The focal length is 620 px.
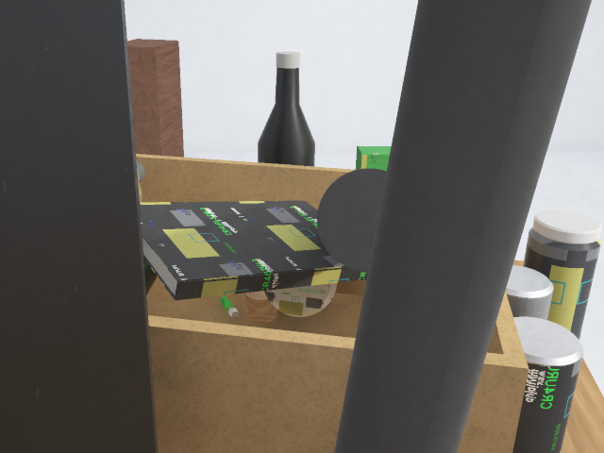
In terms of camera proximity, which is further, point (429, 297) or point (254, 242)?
point (254, 242)

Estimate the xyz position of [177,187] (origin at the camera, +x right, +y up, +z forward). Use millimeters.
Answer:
(-160, 51, 803)

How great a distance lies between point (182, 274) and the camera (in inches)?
20.17

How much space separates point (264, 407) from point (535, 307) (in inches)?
11.65

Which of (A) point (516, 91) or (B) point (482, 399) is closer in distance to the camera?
(A) point (516, 91)

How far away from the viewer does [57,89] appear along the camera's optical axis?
0.971ft

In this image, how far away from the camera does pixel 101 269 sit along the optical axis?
332 mm

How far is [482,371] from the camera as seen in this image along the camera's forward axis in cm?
38.9

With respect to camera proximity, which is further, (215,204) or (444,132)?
(215,204)

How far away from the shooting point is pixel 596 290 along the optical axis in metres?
2.254

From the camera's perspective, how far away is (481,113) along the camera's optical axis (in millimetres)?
205

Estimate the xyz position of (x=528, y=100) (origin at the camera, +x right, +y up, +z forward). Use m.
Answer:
(0.074, 0.041, 0.204)

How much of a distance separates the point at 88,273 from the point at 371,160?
1.602 feet

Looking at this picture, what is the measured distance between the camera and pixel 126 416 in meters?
0.369

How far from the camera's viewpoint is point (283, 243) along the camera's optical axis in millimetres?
617

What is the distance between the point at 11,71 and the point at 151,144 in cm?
212.5

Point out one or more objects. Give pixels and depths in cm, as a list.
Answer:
- cylinder (259, 308): 73.7 cm
- battery (229, 307): 75.9 cm
- book (237, 247): 58.2 cm

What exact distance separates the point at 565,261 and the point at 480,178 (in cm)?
48.9
